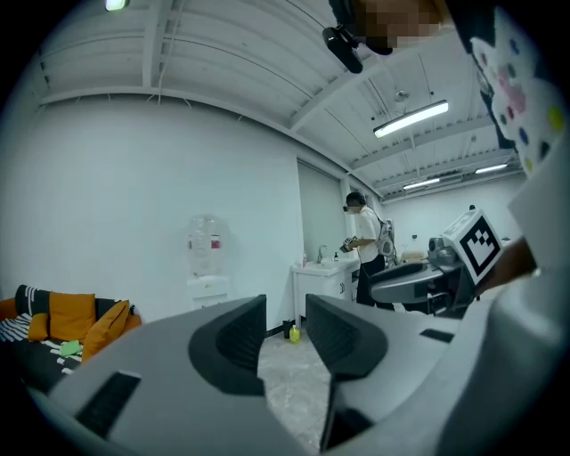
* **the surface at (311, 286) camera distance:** 4.6 feet
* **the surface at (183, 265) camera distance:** 3.1 feet
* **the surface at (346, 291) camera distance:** 4.9 feet
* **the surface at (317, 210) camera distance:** 7.7 feet
